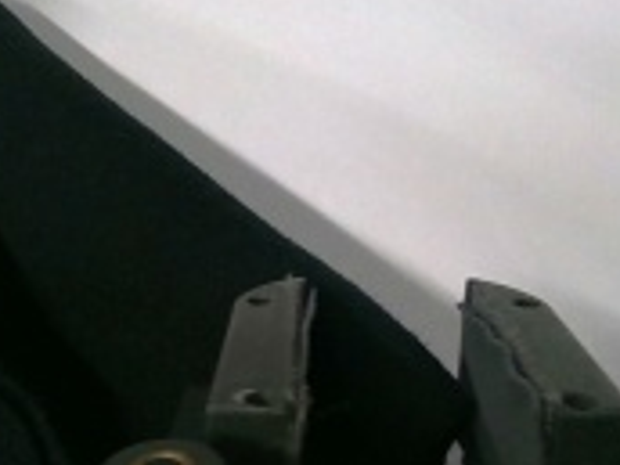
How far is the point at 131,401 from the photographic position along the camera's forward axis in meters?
0.109

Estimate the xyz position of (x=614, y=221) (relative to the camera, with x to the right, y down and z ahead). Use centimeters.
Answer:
(5.1, -0.2, 13.2)

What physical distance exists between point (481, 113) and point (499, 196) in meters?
0.019

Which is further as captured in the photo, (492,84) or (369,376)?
(492,84)

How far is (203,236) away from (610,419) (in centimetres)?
7.0

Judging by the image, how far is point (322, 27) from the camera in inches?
7.00

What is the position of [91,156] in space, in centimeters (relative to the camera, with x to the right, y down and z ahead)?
(-4.0, -1.4, 14.4)

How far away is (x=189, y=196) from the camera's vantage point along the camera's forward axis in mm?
130

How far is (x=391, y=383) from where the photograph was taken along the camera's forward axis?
0.310 feet

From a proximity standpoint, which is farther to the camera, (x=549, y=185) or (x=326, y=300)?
(x=549, y=185)

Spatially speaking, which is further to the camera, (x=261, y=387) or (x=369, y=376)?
(x=369, y=376)

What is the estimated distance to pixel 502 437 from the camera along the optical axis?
8.1 centimetres

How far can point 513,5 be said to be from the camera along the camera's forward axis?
6.36 inches

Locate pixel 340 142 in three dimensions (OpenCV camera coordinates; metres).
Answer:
(0.006, -0.018, 0.160)

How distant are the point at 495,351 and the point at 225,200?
0.059 metres

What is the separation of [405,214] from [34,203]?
0.068m

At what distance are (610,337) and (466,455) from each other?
0.137 feet

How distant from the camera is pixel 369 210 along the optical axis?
0.493 feet

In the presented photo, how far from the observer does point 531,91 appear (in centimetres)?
15.0

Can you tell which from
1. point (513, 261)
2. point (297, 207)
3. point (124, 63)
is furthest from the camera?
point (124, 63)

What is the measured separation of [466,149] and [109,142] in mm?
67

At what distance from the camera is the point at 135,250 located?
0.125 meters

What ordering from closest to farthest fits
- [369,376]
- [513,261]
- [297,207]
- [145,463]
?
[145,463] < [369,376] < [513,261] < [297,207]
